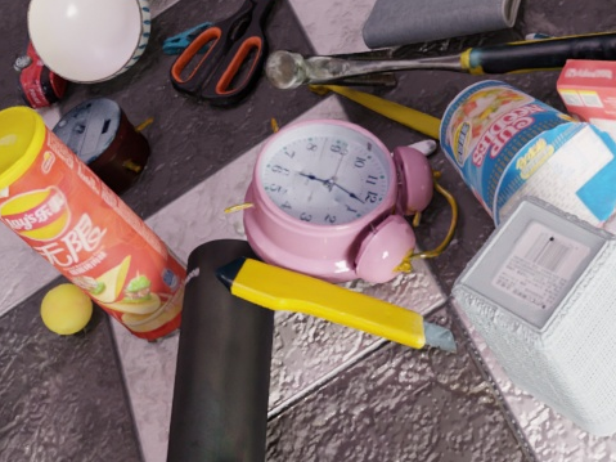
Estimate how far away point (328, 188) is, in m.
0.911
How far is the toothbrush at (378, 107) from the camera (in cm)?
94.5
